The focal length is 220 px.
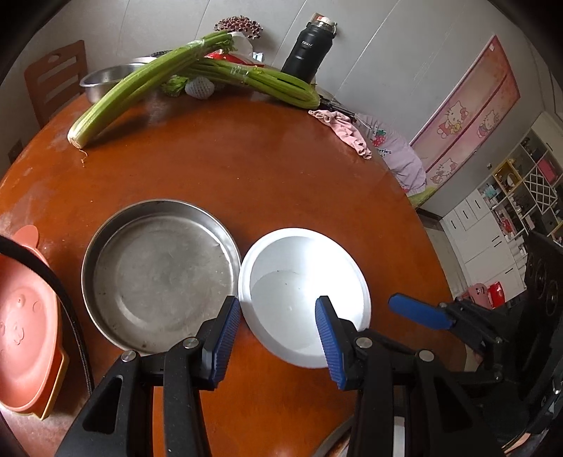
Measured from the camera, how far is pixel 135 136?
23.7 cm

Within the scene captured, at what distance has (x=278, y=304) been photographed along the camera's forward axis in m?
0.16

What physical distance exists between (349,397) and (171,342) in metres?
0.17

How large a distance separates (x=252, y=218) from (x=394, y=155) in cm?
117.6

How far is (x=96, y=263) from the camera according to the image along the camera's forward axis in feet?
0.44

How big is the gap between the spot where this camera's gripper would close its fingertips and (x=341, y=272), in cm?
6.2

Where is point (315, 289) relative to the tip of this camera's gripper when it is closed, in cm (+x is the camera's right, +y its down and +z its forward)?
(3.0, 0.1, 4.5)

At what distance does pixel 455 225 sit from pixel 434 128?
1762mm

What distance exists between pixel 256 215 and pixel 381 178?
1.187 feet

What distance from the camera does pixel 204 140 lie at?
280 mm

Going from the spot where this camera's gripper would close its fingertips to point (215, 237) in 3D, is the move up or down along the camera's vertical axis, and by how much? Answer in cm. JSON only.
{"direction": "up", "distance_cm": 4.2}

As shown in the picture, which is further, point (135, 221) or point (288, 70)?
point (288, 70)

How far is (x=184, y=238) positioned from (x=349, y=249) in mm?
198

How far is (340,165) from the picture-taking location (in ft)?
1.28

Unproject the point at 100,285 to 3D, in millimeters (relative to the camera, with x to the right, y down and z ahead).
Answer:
(-148, 33, 131)

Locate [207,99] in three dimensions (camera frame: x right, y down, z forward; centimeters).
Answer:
(-15.1, -30.7, 36.0)

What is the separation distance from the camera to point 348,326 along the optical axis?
9.1 cm

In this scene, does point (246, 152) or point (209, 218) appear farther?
point (246, 152)

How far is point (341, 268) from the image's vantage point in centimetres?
16.5

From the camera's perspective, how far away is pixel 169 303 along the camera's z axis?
0.15m

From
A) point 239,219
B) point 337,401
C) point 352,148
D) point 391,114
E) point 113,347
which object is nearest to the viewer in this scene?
point 113,347

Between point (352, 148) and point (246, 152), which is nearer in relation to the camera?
point (246, 152)

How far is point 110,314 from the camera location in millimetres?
126

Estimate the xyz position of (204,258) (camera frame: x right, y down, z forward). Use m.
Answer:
(-0.067, 0.011, 0.187)

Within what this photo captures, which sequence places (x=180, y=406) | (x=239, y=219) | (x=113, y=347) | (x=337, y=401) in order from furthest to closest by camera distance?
(x=239, y=219) > (x=337, y=401) > (x=113, y=347) > (x=180, y=406)

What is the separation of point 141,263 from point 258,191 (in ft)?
0.53

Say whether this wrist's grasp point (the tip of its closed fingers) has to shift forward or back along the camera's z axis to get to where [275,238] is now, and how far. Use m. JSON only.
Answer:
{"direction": "forward", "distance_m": 0.032}
